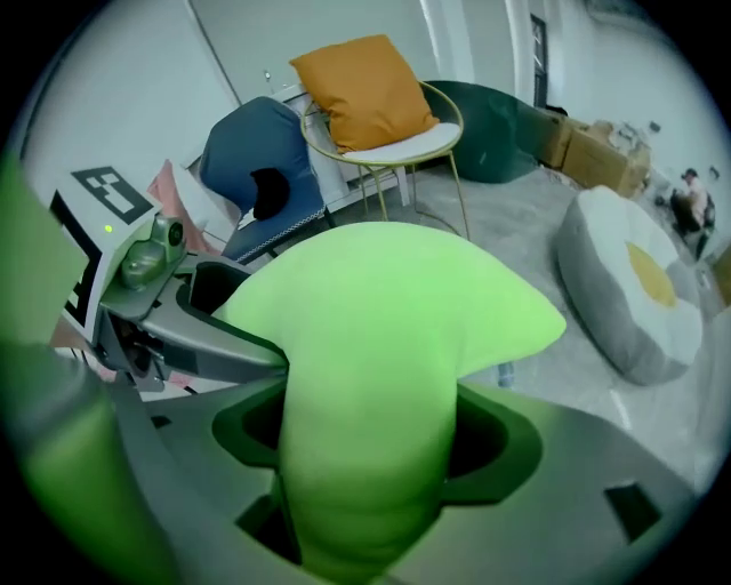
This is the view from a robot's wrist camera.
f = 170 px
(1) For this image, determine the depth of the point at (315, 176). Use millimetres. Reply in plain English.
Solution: The camera sees the point at (315, 176) at a depth of 572 millimetres.
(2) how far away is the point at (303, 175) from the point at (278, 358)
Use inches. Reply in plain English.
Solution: The distance separating the point at (278, 358) and the point at (303, 175) is roughly 29.3 inches.
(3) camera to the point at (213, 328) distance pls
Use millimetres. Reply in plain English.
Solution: In camera coordinates, the point at (213, 328) has a depth of 76 millimetres.
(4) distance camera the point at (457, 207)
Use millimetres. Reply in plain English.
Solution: The camera is separated from the point at (457, 207) by 879 millimetres.
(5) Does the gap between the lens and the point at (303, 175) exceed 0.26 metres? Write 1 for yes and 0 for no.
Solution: 1
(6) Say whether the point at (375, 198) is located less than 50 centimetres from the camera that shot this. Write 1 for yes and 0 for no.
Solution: 0
